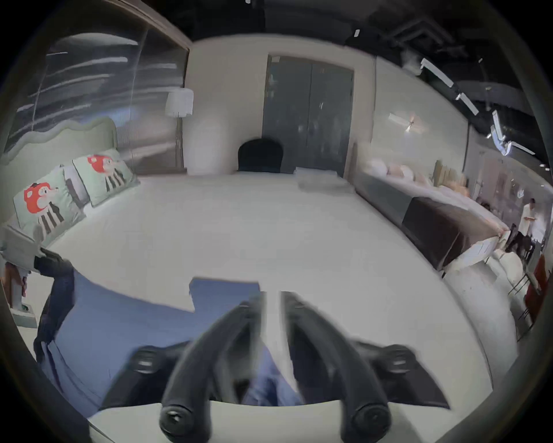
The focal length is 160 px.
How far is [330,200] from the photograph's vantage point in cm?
71.2

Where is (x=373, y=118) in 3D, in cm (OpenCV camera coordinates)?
(166.6, -179.3, 213.3)

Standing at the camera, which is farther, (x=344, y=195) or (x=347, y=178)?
(x=347, y=178)

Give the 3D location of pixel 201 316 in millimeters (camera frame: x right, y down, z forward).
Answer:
(-115, 145, 209)

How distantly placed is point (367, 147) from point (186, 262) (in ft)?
9.400

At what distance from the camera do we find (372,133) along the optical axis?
7.449 feet

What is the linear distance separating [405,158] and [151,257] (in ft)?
11.555

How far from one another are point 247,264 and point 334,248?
0.219 metres

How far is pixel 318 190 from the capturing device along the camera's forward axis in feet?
2.664

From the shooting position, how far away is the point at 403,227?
1307 mm

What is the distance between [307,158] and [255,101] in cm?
125.0

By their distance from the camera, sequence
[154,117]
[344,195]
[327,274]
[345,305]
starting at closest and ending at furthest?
[345,305] → [327,274] → [344,195] → [154,117]

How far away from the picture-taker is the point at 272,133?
2.300 meters

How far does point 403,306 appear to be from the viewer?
0.757ft

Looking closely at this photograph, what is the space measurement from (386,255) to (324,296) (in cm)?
24.4

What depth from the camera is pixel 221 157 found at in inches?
93.12

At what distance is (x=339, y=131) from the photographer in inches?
90.20

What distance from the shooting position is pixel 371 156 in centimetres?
224.2

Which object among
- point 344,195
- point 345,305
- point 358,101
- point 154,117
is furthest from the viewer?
point 358,101

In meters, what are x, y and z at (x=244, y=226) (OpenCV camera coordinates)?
(-0.090, 0.013, 0.461)

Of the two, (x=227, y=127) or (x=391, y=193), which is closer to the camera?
(x=391, y=193)

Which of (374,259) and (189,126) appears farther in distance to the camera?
(189,126)

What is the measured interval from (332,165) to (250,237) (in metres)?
2.600
